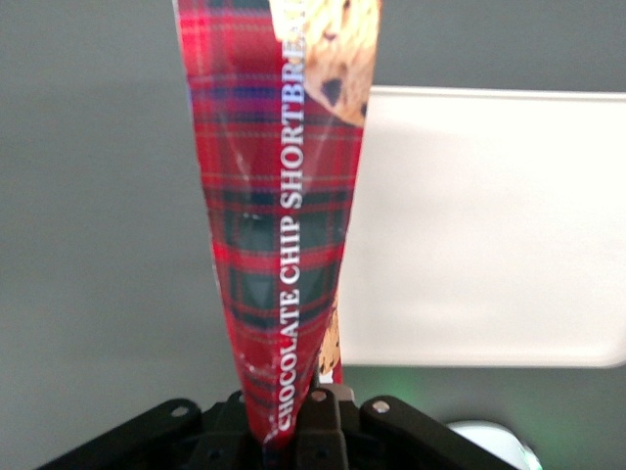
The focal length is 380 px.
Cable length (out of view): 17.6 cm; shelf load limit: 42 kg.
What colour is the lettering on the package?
The lettering on the package is white.
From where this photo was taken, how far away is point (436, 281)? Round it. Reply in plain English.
Around 34 centimeters.
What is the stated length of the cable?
17.6 cm
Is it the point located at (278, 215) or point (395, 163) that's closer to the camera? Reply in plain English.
The point located at (278, 215) is closer to the camera.
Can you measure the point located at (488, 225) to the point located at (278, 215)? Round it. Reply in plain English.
28 centimeters or so.
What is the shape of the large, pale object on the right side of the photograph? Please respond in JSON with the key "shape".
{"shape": "rectangular with a rounded corner"}
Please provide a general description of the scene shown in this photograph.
A shiny tartan-patterned package of chocolate chip shortbread stands upright in the centre, with black gripper parts at the bottom of the view. Behind it is a plain grey surface with a large white rectangular object on the right. A partly visible, rounded white object appears near the lower right corner.
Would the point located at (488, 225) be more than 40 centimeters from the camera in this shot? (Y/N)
N
